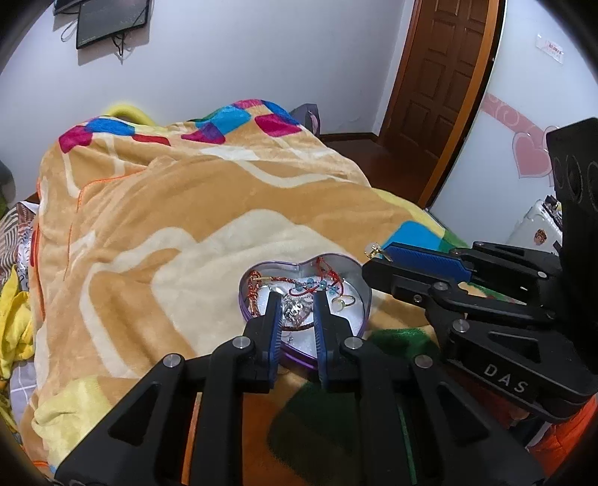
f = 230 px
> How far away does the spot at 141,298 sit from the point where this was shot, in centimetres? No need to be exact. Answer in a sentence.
The spot at 141,298 has a depth from the camera of 16 cm.
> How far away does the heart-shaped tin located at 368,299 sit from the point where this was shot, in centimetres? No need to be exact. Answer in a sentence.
The heart-shaped tin located at 368,299 has a depth from the camera of 16 cm.
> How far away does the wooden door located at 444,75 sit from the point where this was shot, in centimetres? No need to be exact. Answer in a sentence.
The wooden door located at 444,75 has a depth from the camera of 112 cm.
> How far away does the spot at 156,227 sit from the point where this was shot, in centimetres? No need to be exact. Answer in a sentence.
The spot at 156,227 has a depth from the camera of 20 cm.
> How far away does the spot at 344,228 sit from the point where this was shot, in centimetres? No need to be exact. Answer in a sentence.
The spot at 344,228 has a depth from the camera of 25 cm.
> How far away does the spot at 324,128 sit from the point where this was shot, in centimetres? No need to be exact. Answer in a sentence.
The spot at 324,128 has a depth from the camera of 171 cm.
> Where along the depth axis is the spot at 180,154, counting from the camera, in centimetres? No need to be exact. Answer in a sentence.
The spot at 180,154 has a depth from the camera of 39 cm.
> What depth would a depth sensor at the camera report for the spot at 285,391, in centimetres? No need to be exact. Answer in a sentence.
The camera sees the spot at 285,391 at a depth of 14 cm.
